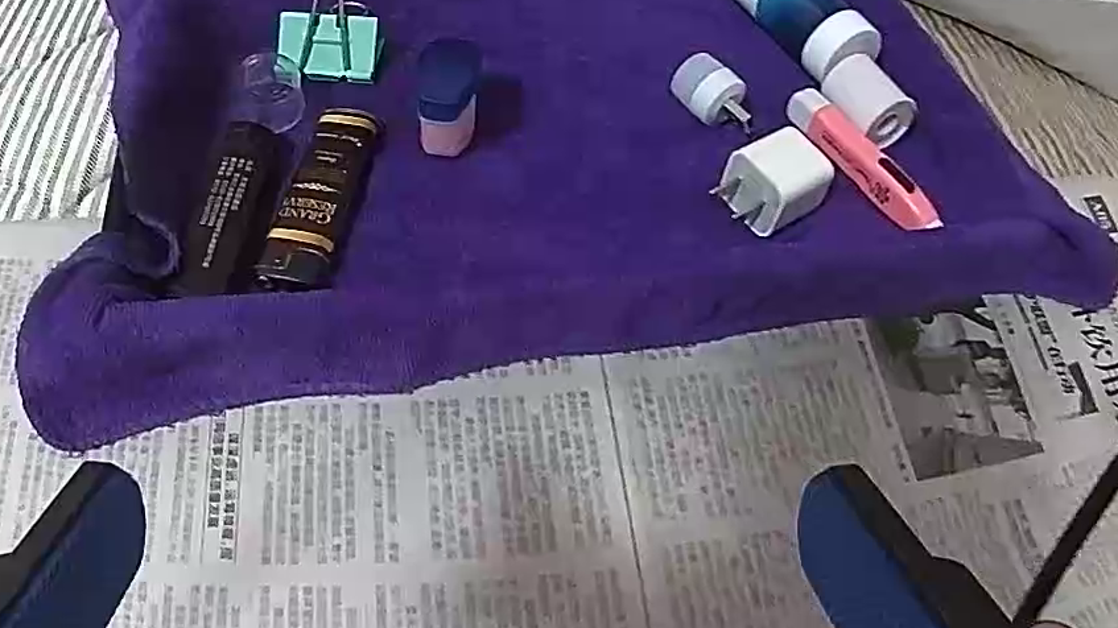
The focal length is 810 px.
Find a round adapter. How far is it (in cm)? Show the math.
Location: (708, 89)
Opposite edges: (682, 62), (745, 125)
Size in the image = √((745 - 682)² + (125 - 62)²) = 89 px
Real size ≈ 3.4 cm
Depth = focal length · real size / size in the image = 810 · 3.4 / 89 = 30.9 cm
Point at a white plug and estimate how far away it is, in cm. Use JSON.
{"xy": [775, 185], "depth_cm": 26.1}
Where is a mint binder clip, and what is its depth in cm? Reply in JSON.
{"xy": [331, 37], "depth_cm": 31.7}
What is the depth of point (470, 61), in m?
0.28
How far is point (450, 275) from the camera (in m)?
0.27
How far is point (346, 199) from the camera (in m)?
0.28
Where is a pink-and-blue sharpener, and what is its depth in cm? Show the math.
Location: (446, 103)
Opposite edges: (443, 157), (452, 40)
Size in the image = √((452 - 443)² + (157 - 40)²) = 117 px
Real size ≈ 4.2 cm
Depth = focal length · real size / size in the image = 810 · 4.2 / 117 = 29.1 cm
